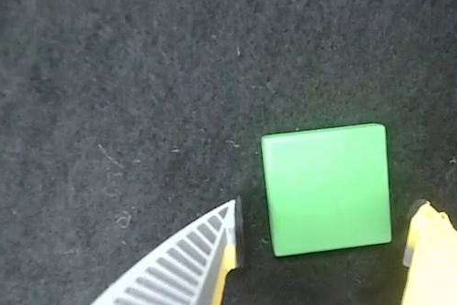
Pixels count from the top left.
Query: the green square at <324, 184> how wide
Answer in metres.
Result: 0.038 m
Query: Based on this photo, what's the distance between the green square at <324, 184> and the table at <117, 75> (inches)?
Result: 2.9 in
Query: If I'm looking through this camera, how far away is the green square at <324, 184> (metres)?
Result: 0.126 m
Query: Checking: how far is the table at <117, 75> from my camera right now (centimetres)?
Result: 12.9 cm
